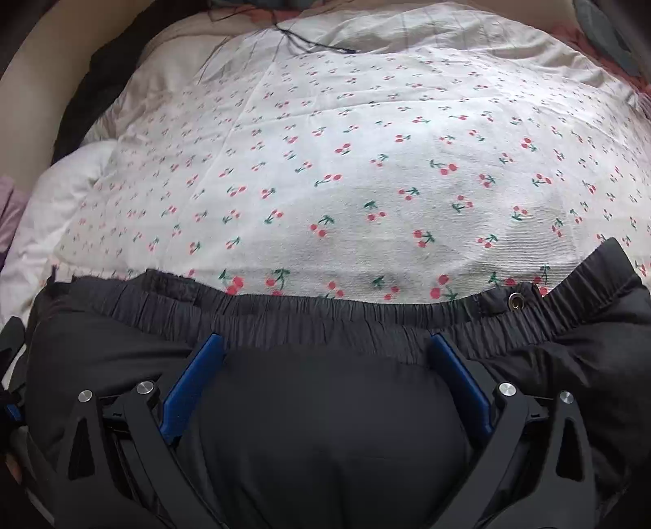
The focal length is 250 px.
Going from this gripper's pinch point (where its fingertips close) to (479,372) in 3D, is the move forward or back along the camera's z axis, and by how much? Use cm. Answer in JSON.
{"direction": "back", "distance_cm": 5.6}

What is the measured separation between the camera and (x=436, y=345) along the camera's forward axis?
9.9cm

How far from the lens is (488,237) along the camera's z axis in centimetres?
12.1

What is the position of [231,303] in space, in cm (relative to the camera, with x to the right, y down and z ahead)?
(-5.5, 2.1, 14.1)

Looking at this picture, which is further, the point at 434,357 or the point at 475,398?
the point at 434,357

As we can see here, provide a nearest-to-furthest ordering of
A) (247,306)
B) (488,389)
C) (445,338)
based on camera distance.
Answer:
(488,389), (445,338), (247,306)

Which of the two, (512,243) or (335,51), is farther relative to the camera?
(335,51)

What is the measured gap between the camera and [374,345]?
112 mm

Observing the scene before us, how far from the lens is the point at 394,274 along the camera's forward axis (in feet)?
0.42

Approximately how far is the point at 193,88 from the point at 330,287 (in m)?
0.49

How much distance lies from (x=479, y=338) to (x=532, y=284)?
1.86 inches

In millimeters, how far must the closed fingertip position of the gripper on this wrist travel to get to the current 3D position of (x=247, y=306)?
48

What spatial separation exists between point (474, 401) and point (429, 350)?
4.1 centimetres

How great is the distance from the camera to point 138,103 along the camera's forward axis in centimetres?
33.9

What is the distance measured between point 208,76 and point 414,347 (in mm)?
554

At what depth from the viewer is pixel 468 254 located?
4.75 inches

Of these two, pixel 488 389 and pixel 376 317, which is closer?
pixel 488 389

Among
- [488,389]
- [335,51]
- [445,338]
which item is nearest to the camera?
[488,389]

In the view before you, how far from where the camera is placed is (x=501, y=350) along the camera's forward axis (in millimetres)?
94

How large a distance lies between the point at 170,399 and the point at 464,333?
0.413ft

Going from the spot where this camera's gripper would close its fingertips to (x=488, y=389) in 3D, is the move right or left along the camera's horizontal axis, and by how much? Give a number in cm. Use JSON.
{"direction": "right", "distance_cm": 5.4}

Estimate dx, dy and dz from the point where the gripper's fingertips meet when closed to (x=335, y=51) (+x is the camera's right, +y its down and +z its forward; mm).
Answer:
(19, -404, 179)

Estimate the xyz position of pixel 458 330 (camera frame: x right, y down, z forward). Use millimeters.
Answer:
(66, 31, 107)

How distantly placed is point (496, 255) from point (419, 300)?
2.10 inches

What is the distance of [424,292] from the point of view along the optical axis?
0.402 feet

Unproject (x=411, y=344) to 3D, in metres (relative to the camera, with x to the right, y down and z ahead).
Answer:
(0.042, 0.037, 0.110)

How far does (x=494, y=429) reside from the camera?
46 mm
